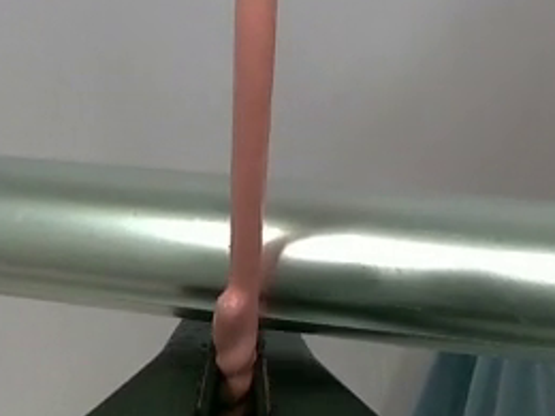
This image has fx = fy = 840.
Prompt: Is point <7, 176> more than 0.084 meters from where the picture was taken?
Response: Yep

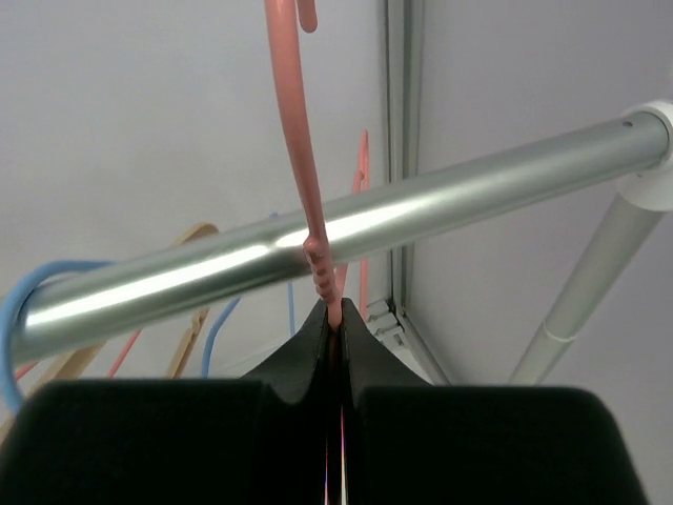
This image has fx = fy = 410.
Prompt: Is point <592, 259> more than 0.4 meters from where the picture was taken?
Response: Nope

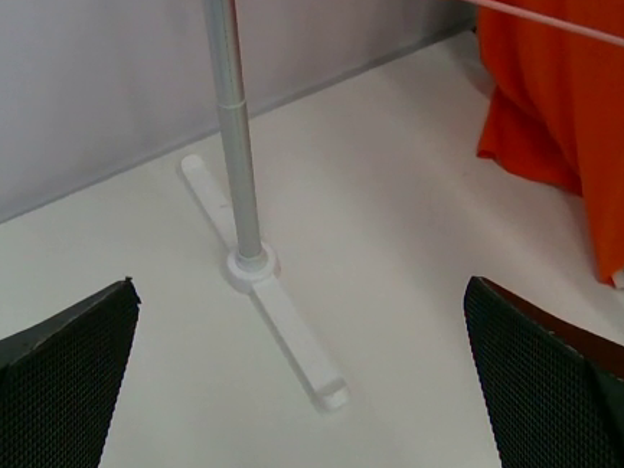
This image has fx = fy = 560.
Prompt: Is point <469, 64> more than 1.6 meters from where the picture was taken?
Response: Nope

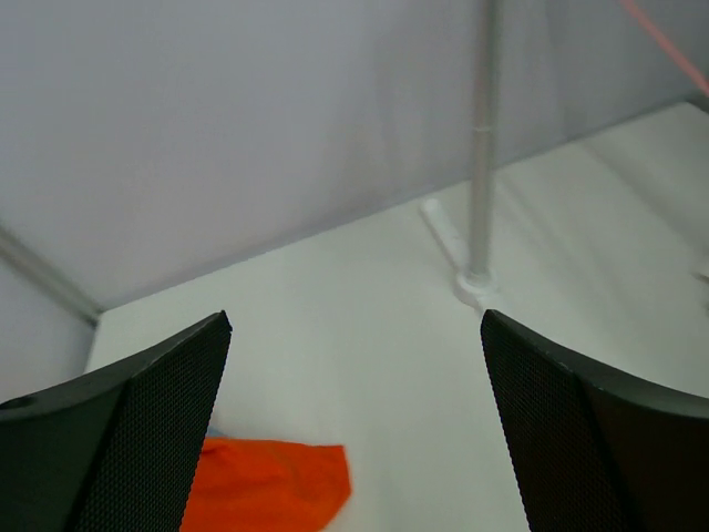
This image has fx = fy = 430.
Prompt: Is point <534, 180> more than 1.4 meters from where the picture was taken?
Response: Nope

